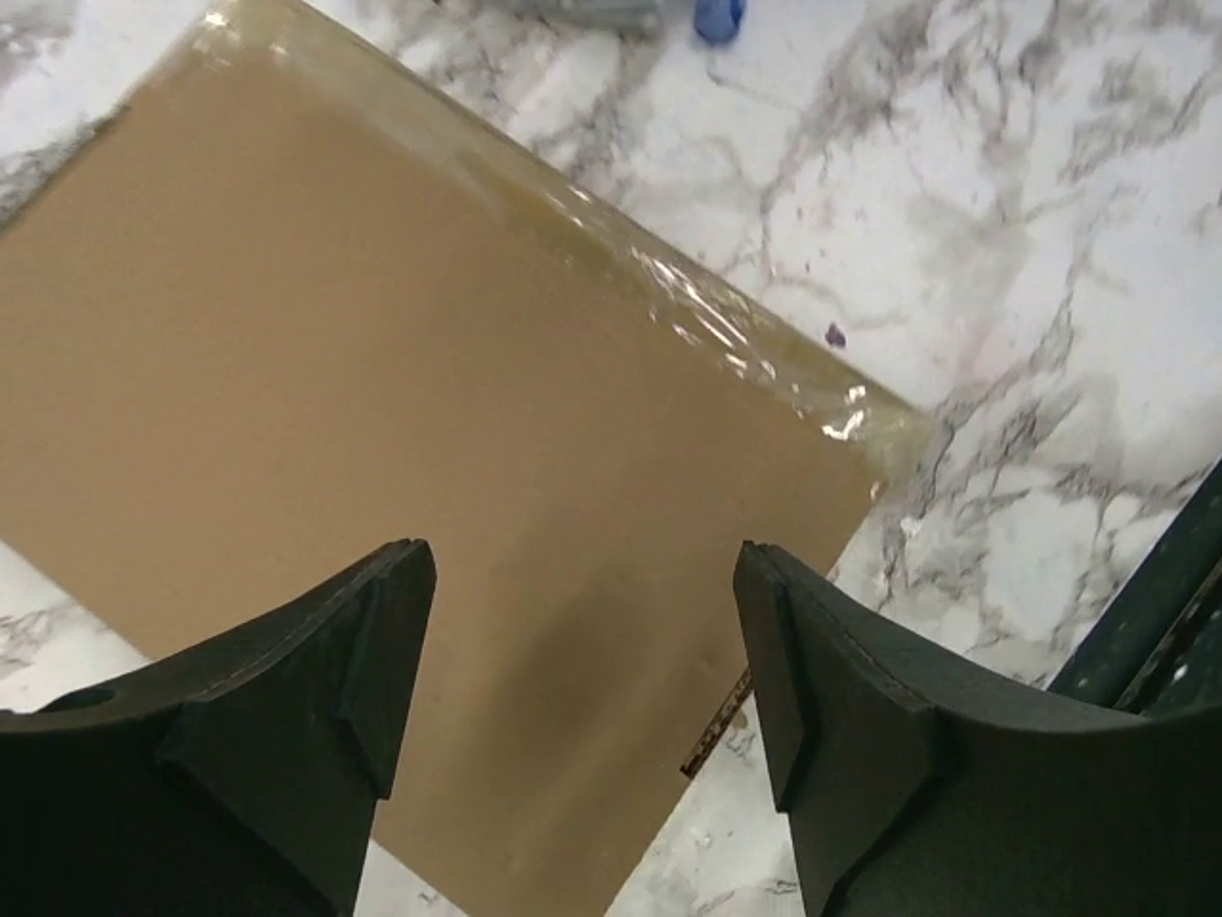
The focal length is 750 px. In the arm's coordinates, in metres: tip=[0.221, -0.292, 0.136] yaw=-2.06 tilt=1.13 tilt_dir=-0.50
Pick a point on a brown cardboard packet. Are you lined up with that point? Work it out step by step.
Brown cardboard packet: pixel (316, 323)
Going straight down, the gripper lands at: (587, 590)
Error right in the picture ≈ -0.081 m
Error up in the picture ≈ 0.077 m
Picture right, in the arm's axes = (cos(yaw), sin(yaw)) = (cos(-2.06), sin(-2.06)) = (-0.470, -0.883)
Picture up, in the arm's axes = (-sin(yaw), cos(yaw)) = (0.883, -0.470)
Move = error right × picture right + error up × picture up = -0.081 × (-0.470, -0.883) + 0.077 × (0.883, -0.470) = (0.106, 0.035) m
Goal = tip + move = (0.221, -0.292) + (0.106, 0.035) = (0.327, -0.257) m
Length of the move = √(0.106² + 0.035²) = 0.112 m
Lined up (within 0.02 m)? 0.112 ≥ 0.02, so no
